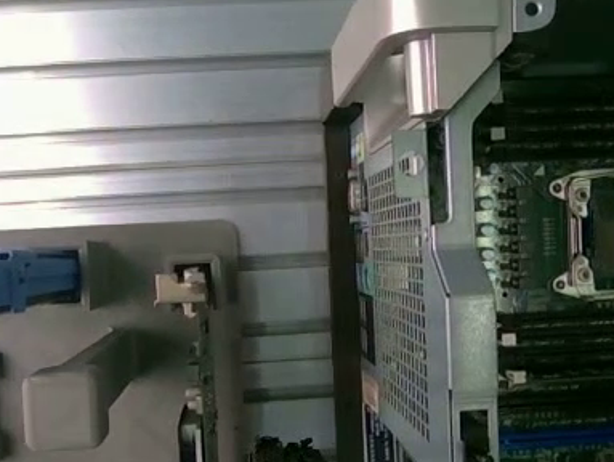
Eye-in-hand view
From this vantage point, how far off is the spot at <230, 0>? Give it in millimetres. Return JSON.
=> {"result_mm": 380}
Tell me the distance between the spot at <47, 235> and the spot at <180, 145>. Give it in millimetres. Return JSON.
=> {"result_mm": 95}
Could you check which is nearer to the camera, the spot at <96, 345> or the spot at <298, 194>? Return JSON.
=> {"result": "spot at <96, 345>"}
Checking: how far is the spot at <47, 235> from my camera right now? Give it in millimetres. Return JSON.
=> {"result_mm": 360}
Compared with the spot at <180, 145>, is the spot at <379, 395> farther from the camera? Return JSON.
=> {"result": false}
